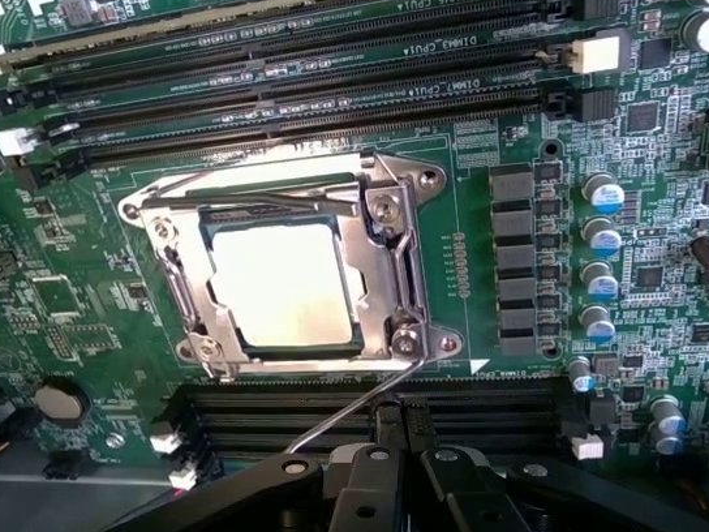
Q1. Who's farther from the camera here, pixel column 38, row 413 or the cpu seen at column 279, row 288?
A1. Pixel column 38, row 413.

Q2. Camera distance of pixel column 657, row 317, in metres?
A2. ~0.151 m.

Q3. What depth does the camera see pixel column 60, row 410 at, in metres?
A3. ~0.213 m.

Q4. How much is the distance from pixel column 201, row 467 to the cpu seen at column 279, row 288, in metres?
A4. ~0.093 m.

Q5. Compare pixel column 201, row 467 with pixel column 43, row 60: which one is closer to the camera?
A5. Pixel column 43, row 60.

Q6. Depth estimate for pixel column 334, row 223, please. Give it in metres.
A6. ~0.146 m.

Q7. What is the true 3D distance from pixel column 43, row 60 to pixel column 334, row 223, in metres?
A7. ~0.093 m.

